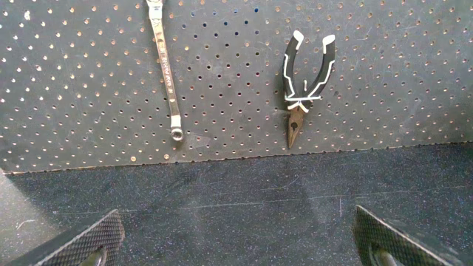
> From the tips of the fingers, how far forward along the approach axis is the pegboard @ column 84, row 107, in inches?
9.1
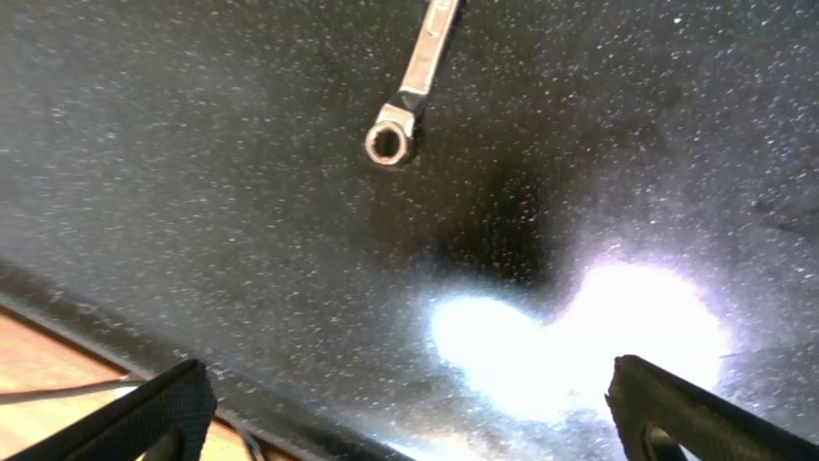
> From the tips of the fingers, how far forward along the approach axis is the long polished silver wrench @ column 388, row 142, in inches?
4.2
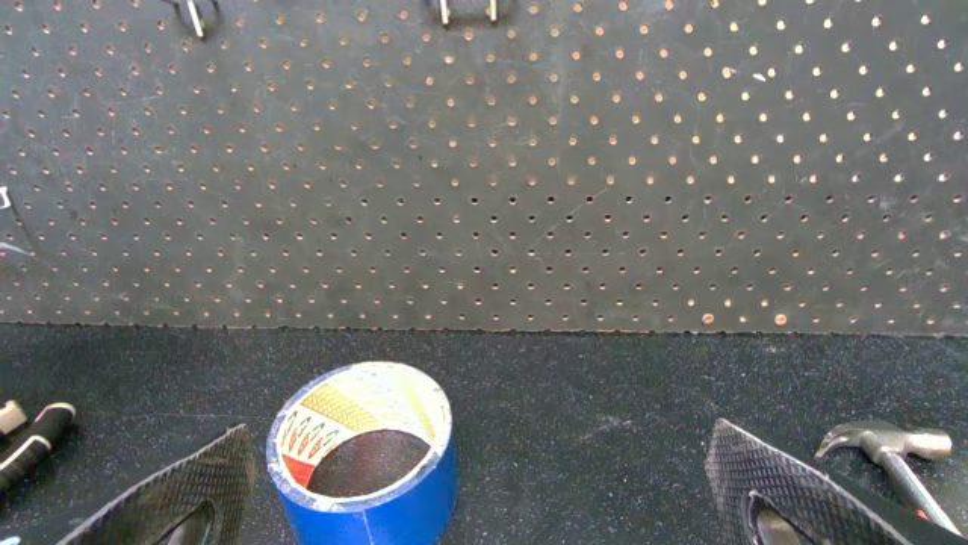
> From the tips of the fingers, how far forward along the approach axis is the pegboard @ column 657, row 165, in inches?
9.5
